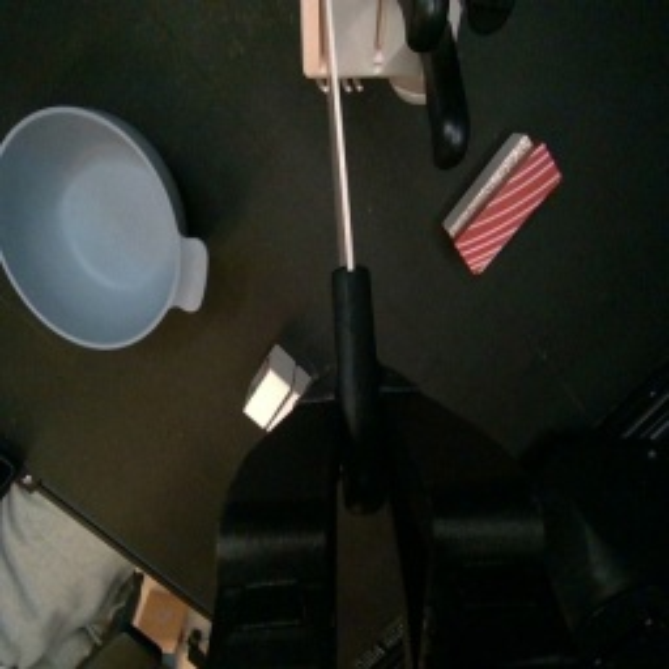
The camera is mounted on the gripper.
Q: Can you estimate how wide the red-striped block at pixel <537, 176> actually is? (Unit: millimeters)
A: 24 millimeters
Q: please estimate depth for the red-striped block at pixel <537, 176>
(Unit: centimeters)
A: 28.1 centimeters
